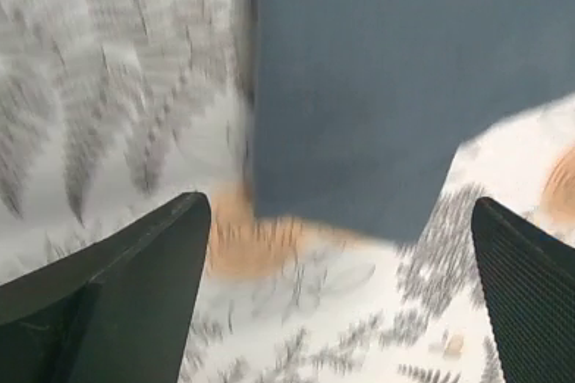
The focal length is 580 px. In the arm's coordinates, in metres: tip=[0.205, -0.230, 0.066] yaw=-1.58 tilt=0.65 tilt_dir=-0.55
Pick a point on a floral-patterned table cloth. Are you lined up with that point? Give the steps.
Floral-patterned table cloth: at (66, 55)
Going straight down, the gripper lands at: (280, 145)
Gap right in the image ≈ -0.062 m
Gap up in the image ≈ 0.035 m
Image right, in the arm's axes = (cos(yaw), sin(yaw)) = (cos(-1.58), sin(-1.58)) = (-0.009, -1.000)
Image up, in the arm's axes = (-sin(yaw), cos(yaw)) = (1.000, -0.009)
Move = gap right * image right + gap up * image up = -0.062 * (-0.009, -1.000) + 0.035 * (1.000, -0.009) = (0.036, 0.062) m
Goal = tip + move = (0.205, -0.230) + (0.036, 0.062) = (0.241, -0.168) m
Length of the move = sqrt(0.036^2 + 0.062^2) = 0.072 m
Lined up (within 0.02 m)? 0.072 >= 0.02, so no
